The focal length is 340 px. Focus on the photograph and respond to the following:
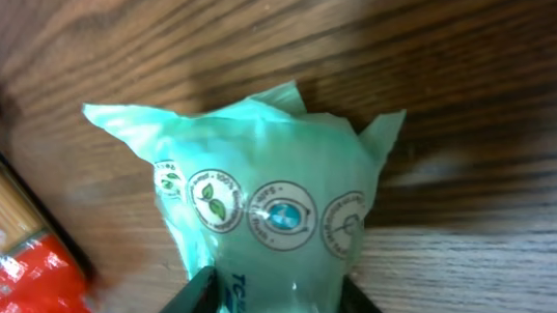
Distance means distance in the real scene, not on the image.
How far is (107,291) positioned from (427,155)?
0.761 ft

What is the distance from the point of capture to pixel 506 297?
95mm

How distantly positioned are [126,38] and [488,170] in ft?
0.41

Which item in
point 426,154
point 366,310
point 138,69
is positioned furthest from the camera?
point 138,69

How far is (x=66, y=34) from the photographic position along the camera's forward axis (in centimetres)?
13.7

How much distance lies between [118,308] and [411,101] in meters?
0.24

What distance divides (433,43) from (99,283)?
0.819 ft

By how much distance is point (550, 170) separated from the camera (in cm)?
7.8

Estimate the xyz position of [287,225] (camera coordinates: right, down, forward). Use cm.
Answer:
(0.2, 1.5, 7.4)

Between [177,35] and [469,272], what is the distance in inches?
4.56

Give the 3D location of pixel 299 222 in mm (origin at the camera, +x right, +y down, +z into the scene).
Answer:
(5, 14, 73)

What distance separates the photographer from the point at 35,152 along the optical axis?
19.4 centimetres

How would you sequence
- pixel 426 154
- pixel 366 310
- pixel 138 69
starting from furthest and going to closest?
pixel 138 69 > pixel 426 154 > pixel 366 310

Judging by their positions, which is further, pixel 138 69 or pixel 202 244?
pixel 138 69

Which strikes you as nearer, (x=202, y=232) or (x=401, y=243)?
(x=202, y=232)

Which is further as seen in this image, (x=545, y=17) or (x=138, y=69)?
(x=138, y=69)

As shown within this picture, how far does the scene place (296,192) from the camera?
2.86 inches

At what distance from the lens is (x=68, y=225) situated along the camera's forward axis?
0.21 metres

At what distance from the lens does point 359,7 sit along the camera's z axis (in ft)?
0.27

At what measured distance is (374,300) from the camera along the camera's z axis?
0.12m

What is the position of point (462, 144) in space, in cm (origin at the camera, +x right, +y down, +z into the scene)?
(4.6, -0.3, 8.4)

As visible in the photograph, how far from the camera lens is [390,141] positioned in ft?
0.29

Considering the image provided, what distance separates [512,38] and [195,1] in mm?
84
